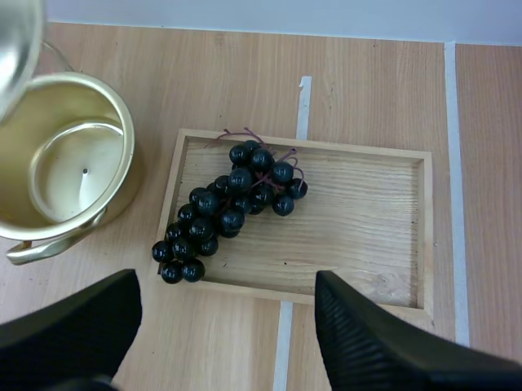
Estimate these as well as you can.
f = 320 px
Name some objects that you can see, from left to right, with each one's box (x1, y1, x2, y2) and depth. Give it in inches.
1. gold metal pot: [0, 72, 141, 265]; 14.0 in
2. black grape bunch: [152, 128, 307, 284]; 11.9 in
3. wooden tray: [157, 130, 433, 328]; 12.5 in

